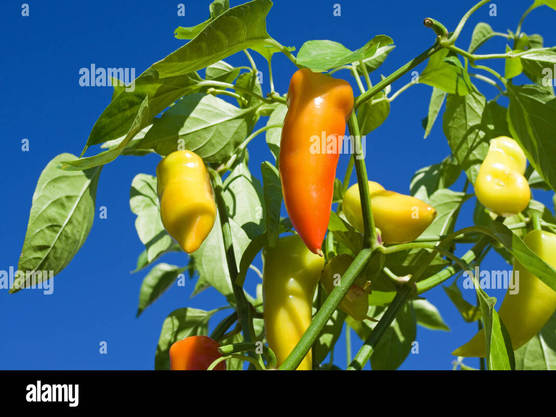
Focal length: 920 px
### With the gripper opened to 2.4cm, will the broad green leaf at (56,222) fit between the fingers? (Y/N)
N

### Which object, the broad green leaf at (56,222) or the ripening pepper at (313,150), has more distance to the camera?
broad green leaf

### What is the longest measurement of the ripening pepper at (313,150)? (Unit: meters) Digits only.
0.090

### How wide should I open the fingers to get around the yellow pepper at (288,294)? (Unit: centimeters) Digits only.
2.9

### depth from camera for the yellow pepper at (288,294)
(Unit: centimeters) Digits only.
52.3

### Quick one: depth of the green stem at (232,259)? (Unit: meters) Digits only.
0.520

